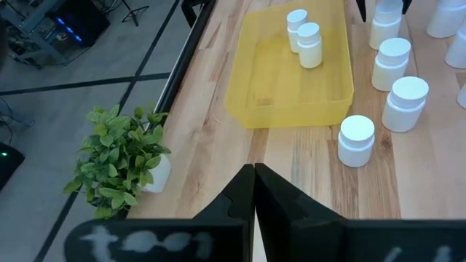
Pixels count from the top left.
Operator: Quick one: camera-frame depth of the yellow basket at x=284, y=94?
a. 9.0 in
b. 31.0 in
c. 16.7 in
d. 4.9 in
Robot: c. 16.7 in
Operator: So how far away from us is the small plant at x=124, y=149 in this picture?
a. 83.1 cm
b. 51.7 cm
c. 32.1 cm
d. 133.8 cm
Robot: c. 32.1 cm
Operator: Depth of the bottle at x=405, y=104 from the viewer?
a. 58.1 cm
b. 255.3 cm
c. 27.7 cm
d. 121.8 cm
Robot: c. 27.7 cm
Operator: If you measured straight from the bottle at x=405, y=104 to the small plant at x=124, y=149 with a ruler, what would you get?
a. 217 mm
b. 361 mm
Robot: b. 361 mm
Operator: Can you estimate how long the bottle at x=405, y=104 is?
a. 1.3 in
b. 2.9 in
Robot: b. 2.9 in
